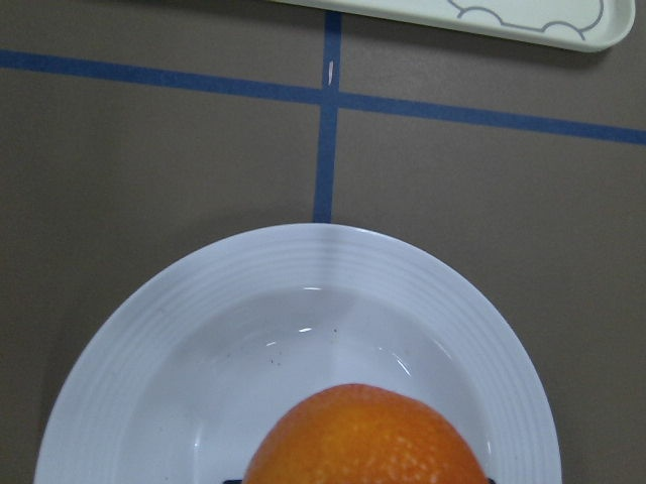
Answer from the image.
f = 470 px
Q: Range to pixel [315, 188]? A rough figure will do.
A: 0.26 m
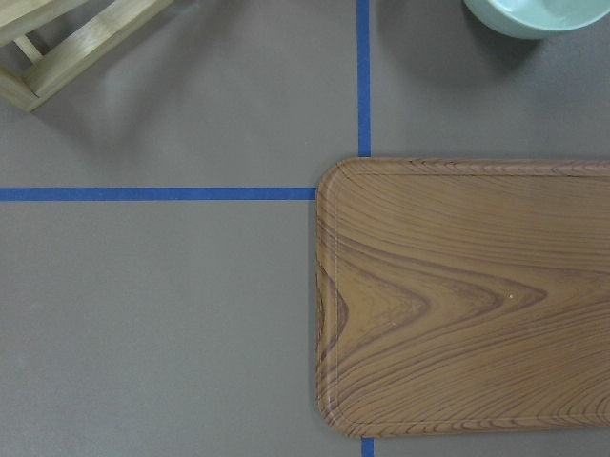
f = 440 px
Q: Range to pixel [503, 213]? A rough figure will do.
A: 0.35 m
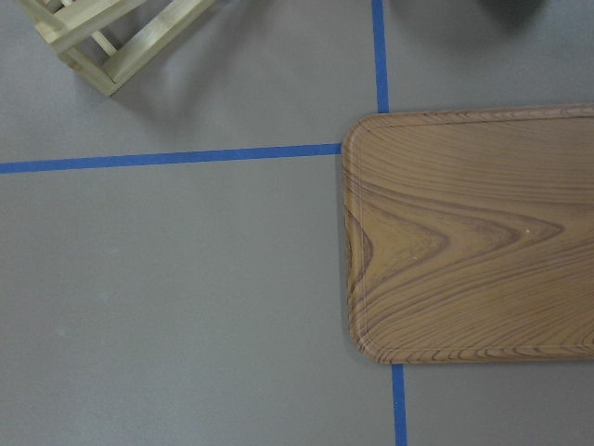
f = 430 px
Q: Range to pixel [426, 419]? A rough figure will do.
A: 0.37 m
